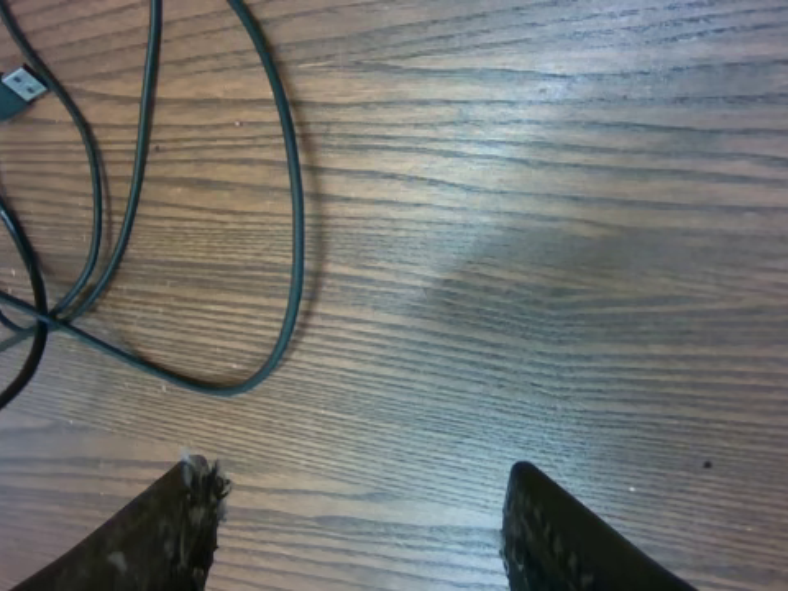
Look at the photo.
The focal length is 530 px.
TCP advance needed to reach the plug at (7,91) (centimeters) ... 16.3
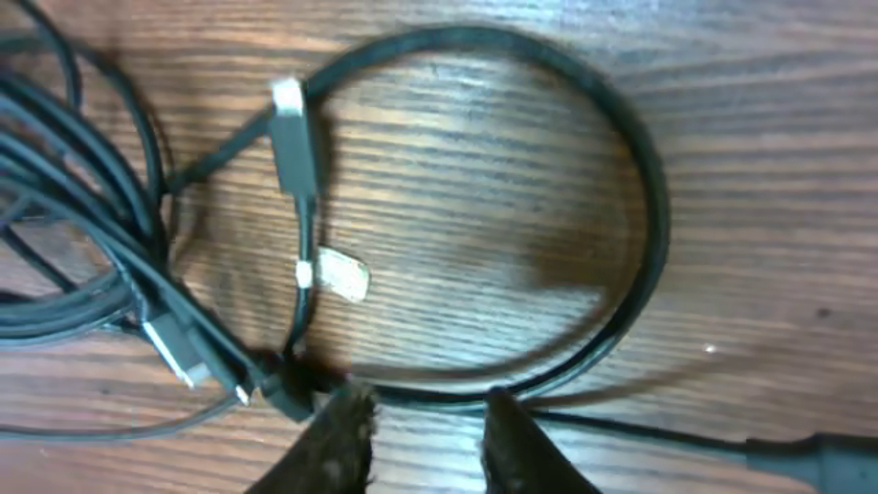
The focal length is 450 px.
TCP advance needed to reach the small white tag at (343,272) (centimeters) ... 4.6
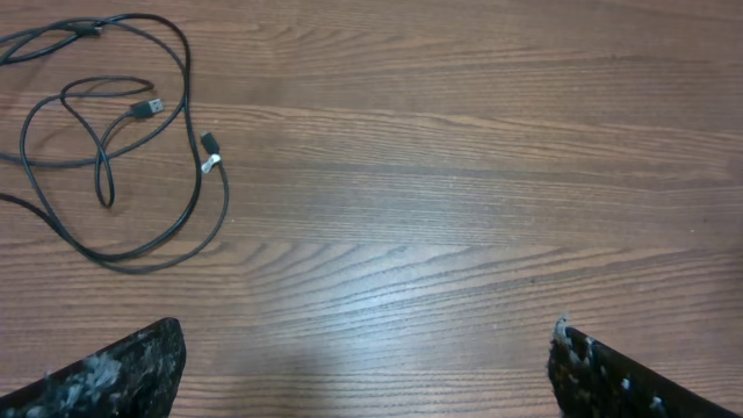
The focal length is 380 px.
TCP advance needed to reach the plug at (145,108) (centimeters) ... 33.4
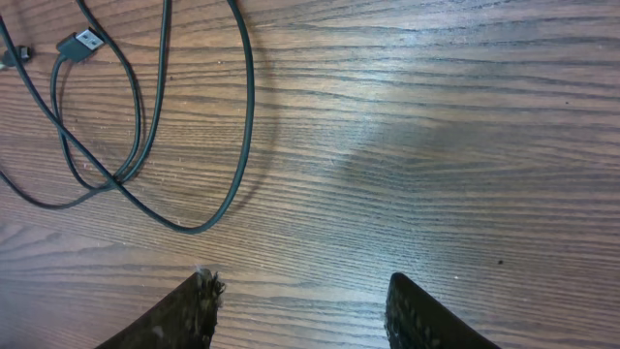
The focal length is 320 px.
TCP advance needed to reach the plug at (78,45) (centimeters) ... 15.9
